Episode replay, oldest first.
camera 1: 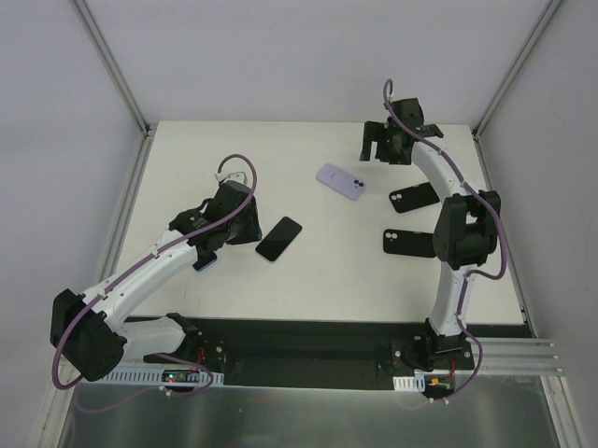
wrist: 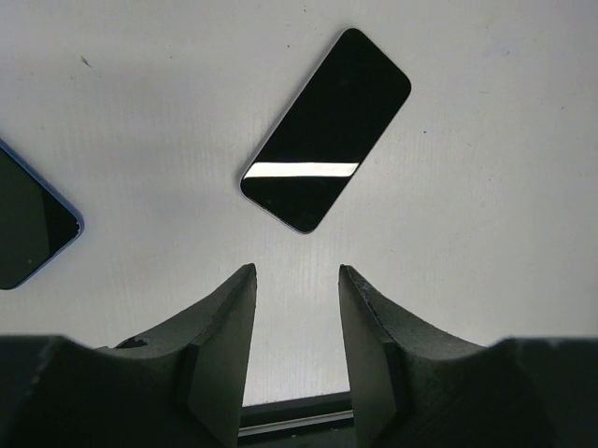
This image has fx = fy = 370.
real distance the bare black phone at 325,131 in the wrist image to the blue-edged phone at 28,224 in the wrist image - 208 mm.
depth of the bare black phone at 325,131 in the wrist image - 270 mm.
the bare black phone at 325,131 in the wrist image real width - 68 mm.
